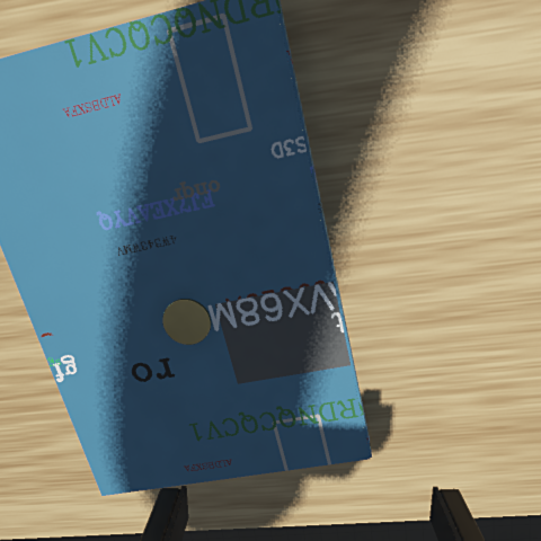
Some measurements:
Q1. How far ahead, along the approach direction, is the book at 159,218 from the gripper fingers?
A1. 6.2 centimetres.

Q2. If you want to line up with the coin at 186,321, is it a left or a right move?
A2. Left.

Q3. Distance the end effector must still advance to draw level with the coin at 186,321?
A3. 6.1 centimetres.

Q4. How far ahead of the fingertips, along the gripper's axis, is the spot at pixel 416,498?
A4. 7.8 centimetres.

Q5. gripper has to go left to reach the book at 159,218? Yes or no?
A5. Yes.

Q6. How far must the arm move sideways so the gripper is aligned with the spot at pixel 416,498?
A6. 5.9 centimetres right.

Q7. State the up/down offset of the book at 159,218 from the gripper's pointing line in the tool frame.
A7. 7.8 centimetres up.

